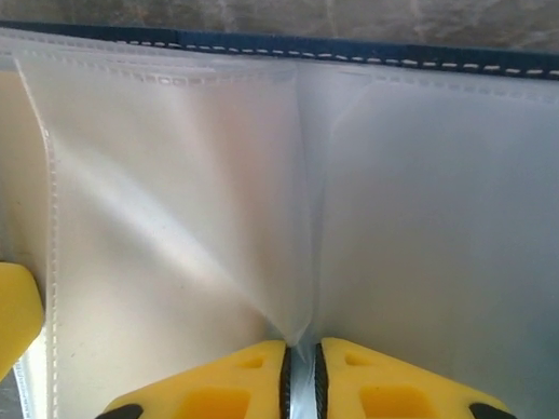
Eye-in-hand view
Given the credit cards at (4,148) and point (255,382), the farther one from the lens is the credit cards at (4,148).
The 3D distance between point (41,91) and point (548,378) comes to 4.7 in.
The real-world distance between point (291,190) and the credit cards at (4,148) is approximately 2.8 in.
The real-world distance between point (22,0) and point (255,382) is approximately 3.9 in.
Seen from the camera, point (41,91) lies at a depth of 3.7 in.
